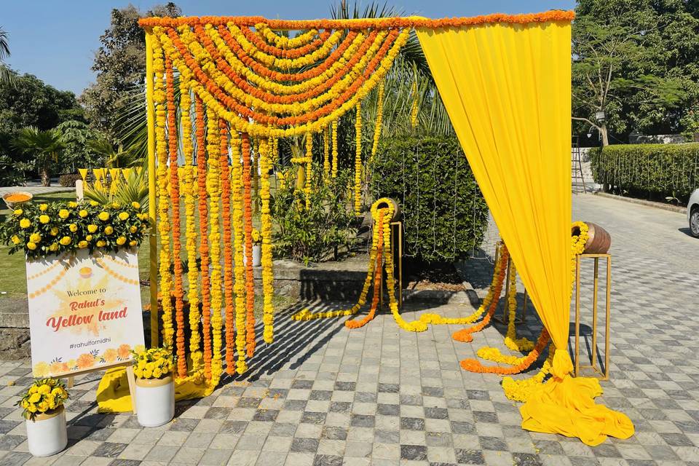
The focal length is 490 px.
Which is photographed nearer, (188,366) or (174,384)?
(174,384)

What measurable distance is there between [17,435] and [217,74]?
10.2 ft

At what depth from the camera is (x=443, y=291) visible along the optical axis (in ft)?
22.9

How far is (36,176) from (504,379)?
119ft

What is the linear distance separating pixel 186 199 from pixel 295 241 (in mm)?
3565

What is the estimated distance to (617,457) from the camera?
334 cm

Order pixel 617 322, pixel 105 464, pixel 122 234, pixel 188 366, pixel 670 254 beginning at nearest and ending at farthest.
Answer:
pixel 105 464 < pixel 122 234 < pixel 188 366 < pixel 617 322 < pixel 670 254

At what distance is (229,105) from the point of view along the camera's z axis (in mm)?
3932

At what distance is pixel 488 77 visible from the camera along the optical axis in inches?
156

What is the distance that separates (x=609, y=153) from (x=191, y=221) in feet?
77.3

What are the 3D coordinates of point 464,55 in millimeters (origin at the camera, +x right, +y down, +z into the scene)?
(942, -1457, 3986)

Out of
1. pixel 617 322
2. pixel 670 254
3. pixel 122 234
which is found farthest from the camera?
pixel 670 254

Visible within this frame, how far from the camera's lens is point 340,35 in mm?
4105

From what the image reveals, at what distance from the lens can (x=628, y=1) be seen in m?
29.8

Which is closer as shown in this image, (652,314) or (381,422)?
(381,422)

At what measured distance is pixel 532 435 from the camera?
3605 millimetres

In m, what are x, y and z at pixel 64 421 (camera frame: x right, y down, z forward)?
(-2.01, 1.33, 3.43)

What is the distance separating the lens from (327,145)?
858cm

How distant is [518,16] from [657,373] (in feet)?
11.6

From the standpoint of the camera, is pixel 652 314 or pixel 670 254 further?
pixel 670 254

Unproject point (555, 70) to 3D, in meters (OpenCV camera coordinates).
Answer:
(1.65, -1.30, 3.89)

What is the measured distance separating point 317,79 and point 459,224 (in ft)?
11.6

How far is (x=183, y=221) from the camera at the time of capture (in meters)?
13.1
